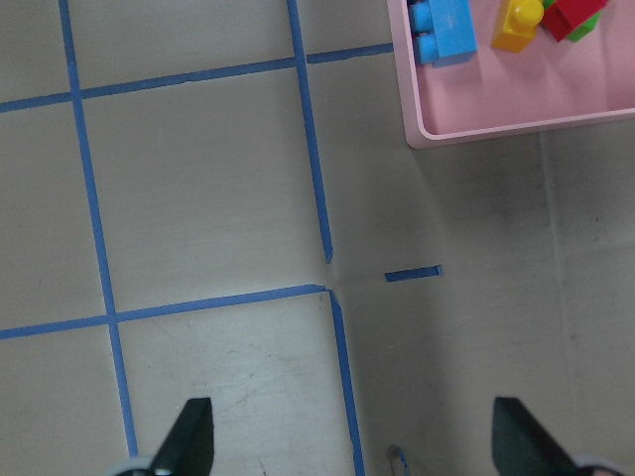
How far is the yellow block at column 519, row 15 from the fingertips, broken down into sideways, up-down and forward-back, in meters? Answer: right: 0.168; up: 0.233; forward: 0.291
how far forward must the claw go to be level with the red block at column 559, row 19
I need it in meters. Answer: 0.301
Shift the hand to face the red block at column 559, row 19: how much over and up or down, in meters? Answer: right: 0.210; up: 0.233
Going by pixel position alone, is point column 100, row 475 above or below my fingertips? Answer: below
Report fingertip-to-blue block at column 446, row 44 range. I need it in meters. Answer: 0.391
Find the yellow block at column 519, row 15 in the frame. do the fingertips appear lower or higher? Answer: lower
